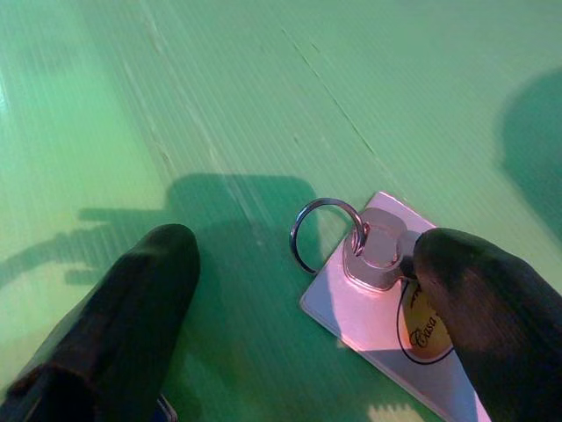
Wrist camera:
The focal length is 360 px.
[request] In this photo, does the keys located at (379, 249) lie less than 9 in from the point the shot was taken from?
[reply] yes
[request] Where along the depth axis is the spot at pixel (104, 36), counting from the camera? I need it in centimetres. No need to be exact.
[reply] About 14 cm from the camera.
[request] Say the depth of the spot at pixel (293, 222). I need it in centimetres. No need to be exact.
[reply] About 11 cm from the camera.
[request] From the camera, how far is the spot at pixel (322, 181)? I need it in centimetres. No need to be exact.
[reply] About 12 cm from the camera.
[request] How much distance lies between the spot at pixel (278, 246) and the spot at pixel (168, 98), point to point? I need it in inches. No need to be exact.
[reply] Somewhere around 3 in.
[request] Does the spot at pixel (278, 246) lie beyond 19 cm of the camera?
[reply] no
